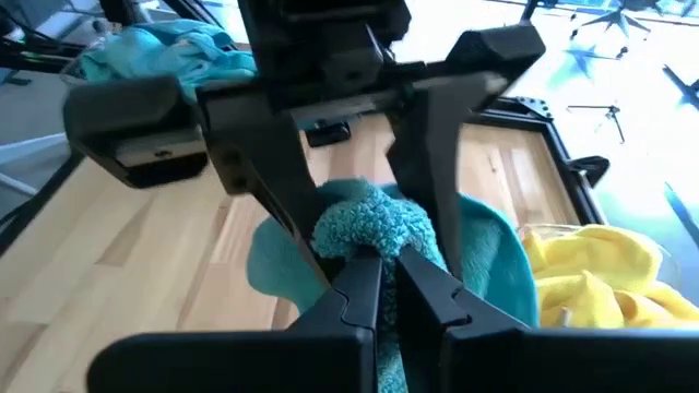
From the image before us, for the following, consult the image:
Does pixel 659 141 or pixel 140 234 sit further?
pixel 659 141

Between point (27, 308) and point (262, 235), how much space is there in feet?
1.237

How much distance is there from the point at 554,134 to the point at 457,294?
2.181 feet

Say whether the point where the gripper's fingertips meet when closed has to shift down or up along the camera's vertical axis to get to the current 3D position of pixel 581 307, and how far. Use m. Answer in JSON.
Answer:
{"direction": "down", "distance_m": 0.068}

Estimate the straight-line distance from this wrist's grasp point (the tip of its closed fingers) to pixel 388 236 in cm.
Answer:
1.1

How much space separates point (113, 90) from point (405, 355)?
117mm

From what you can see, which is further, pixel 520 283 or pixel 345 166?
pixel 345 166

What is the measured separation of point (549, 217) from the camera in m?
0.520

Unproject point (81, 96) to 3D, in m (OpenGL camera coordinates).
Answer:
(-0.084, 0.031, -0.107)

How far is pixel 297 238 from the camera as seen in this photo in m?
0.126

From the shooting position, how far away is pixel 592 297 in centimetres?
27.6

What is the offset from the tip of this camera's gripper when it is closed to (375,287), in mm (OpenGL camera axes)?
(-7, -1, 34)

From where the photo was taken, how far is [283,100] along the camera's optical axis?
0.437 ft

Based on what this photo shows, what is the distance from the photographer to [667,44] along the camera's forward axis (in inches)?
128.24

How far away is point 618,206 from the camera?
78.75 inches

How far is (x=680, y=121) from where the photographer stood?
265.7cm

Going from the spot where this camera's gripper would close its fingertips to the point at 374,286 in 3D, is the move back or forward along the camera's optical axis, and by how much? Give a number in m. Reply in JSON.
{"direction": "back", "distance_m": 0.033}

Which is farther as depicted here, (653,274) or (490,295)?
(653,274)

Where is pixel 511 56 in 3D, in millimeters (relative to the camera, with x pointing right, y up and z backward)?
(63, 58, -144)

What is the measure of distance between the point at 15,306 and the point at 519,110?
0.786 metres

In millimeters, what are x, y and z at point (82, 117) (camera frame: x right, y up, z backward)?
(-83, 24, -107)

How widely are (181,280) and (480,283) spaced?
360 millimetres

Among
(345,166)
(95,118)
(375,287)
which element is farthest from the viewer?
(345,166)

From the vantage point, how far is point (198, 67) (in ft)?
1.534

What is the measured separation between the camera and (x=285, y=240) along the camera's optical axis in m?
0.148

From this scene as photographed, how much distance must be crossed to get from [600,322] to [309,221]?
0.870 ft

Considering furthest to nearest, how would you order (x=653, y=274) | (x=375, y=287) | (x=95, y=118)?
(x=653, y=274), (x=95, y=118), (x=375, y=287)
